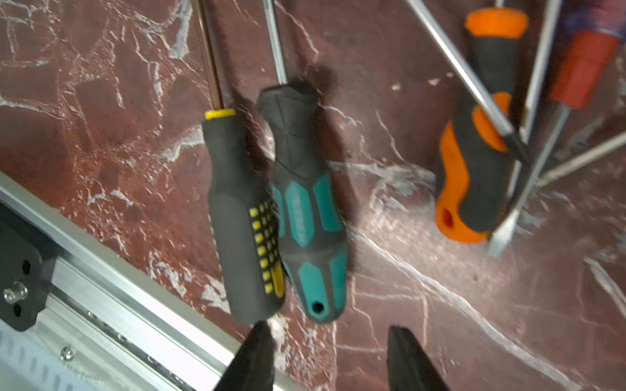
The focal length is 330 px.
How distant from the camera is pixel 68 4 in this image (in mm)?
172

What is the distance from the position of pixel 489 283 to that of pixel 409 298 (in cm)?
3.7

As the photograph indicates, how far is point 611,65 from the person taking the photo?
0.112 m

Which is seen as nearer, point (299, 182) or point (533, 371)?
point (299, 182)

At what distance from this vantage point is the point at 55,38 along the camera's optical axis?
181 mm

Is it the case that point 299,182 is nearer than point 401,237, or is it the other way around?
point 299,182

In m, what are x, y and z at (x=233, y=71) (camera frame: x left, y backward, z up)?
(0.038, -0.157, 0.056)

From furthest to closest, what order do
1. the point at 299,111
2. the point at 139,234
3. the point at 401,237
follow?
the point at 139,234
the point at 401,237
the point at 299,111

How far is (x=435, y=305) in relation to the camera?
16.3 centimetres

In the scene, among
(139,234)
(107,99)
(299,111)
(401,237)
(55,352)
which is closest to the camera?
(299,111)

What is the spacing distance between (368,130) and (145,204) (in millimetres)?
133

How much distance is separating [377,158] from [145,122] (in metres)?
0.124

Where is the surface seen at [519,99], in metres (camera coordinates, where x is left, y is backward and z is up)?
(-0.080, -0.122, 0.035)

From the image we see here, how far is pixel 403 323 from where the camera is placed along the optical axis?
171 millimetres

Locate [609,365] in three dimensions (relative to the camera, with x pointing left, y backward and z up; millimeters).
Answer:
(-128, -147, -67)

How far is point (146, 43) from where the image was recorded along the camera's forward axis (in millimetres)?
165

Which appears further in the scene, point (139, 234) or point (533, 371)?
point (139, 234)

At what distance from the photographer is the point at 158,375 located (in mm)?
234

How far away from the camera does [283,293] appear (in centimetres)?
17.0

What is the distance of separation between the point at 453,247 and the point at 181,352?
0.567 feet

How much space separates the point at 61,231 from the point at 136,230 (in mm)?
59

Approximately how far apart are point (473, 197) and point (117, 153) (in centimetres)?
18.4

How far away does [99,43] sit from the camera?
0.569ft
